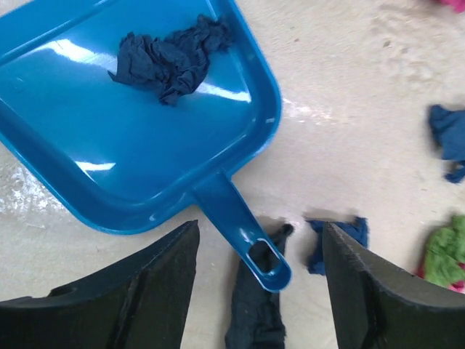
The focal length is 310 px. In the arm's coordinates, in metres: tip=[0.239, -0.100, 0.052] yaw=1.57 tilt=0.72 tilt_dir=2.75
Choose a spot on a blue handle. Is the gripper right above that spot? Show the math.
Blue handle: pixel (221, 203)
Going straight down, the gripper lands at: (247, 213)
Offset right in the image ≈ -0.013 m
Offset up in the image ≈ 0.005 m
Image right, in the arm's axes = (cos(yaw), sin(yaw)) = (cos(1.57), sin(1.57)) = (0.001, 1.000)
Image up, in the arm's axes = (-sin(yaw), cos(yaw)) = (-1.000, 0.001)
Move = offset right × image right + offset up × image up = -0.013 × (0.001, 1.000) + 0.005 × (-1.000, 0.001) = (-0.005, -0.013) m
Goal = tip + move = (0.239, -0.100) + (-0.005, -0.013) = (0.234, -0.113) m
Distance to move = √((-0.005)² + (-0.013)²) = 0.014 m
Lined up (within 0.02 m)? 0.014 < 0.02, so yes
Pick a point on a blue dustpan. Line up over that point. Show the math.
Blue dustpan: pixel (134, 158)
Going straight down, the gripper lands at: (247, 213)
Offset right in the image ≈ -0.057 m
Offset up in the image ≈ 0.030 m
Image right, in the arm's axes = (cos(yaw), sin(yaw)) = (cos(1.57), sin(1.57)) = (0.001, 1.000)
Image up, in the arm's axes = (-sin(yaw), cos(yaw)) = (-1.000, 0.001)
Move = offset right × image right + offset up × image up = -0.057 × (0.001, 1.000) + 0.030 × (-1.000, 0.001) = (-0.030, -0.057) m
Goal = tip + move = (0.239, -0.100) + (-0.030, -0.057) = (0.209, -0.157) m
Distance to move = √((-0.030)² + (-0.057)²) = 0.064 m
Lined up before the move (within 0.02 m)? 0.064 ≥ 0.02, so no
